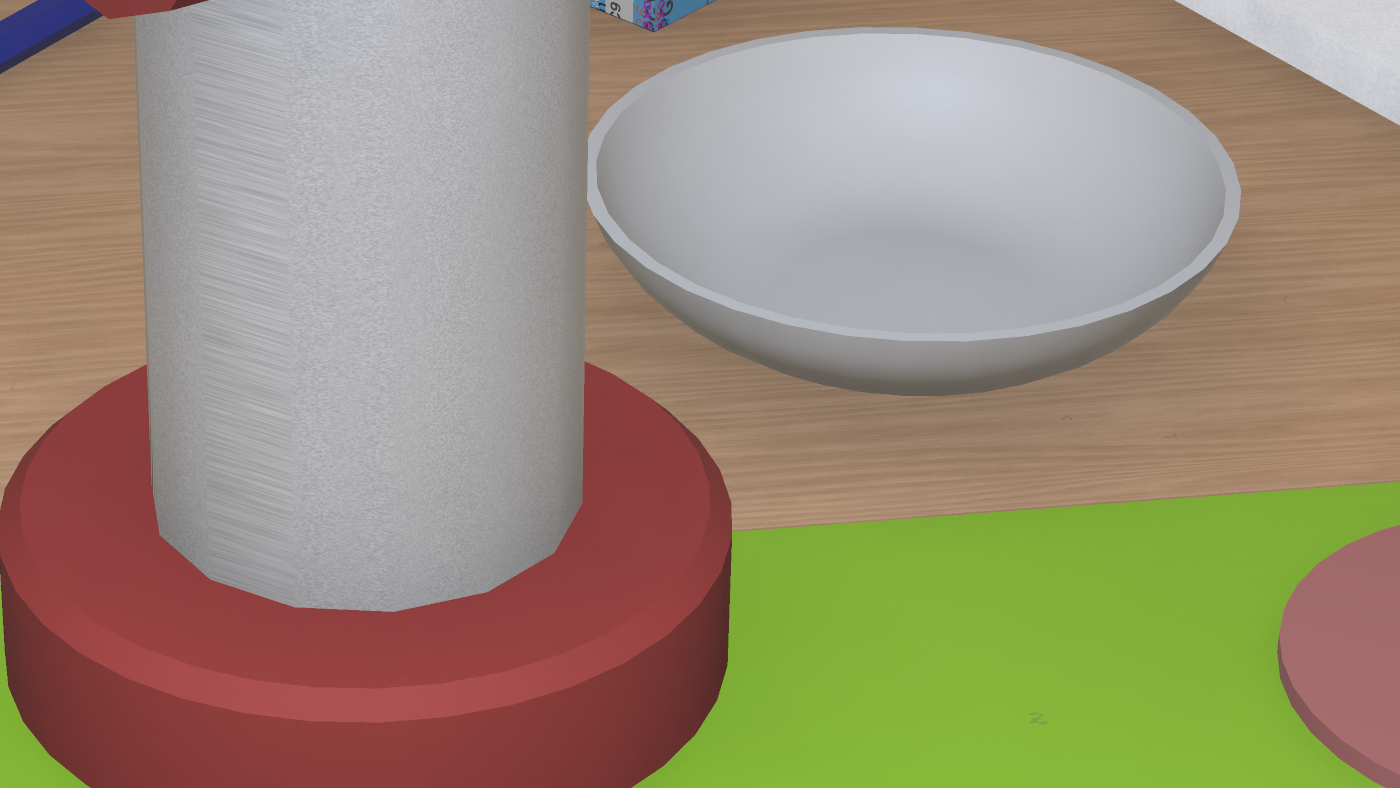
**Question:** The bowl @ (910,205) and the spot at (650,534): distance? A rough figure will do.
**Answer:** Roughly 19 centimetres.

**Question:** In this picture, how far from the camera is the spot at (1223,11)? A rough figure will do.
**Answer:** Roughly 108 centimetres.

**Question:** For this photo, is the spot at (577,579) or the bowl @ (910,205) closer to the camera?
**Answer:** The spot at (577,579).

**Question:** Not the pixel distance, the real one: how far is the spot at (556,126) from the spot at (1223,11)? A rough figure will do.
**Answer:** Roughly 33 centimetres.

